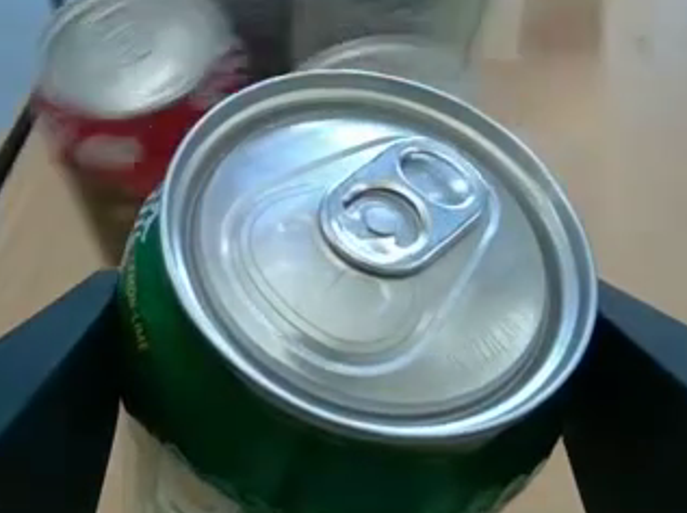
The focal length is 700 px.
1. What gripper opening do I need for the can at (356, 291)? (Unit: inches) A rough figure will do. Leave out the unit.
2
